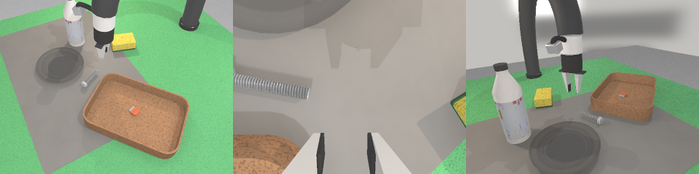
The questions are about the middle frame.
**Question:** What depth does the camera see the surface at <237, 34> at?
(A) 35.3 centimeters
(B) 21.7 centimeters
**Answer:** B

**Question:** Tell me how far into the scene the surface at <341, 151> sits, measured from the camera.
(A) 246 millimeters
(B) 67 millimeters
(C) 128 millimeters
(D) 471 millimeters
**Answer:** A

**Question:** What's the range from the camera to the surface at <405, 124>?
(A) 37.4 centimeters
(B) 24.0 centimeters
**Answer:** B

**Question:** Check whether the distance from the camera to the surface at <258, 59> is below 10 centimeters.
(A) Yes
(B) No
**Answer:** B

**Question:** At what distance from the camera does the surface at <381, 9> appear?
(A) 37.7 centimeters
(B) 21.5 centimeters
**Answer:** B

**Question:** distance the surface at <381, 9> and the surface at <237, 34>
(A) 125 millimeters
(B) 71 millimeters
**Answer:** A

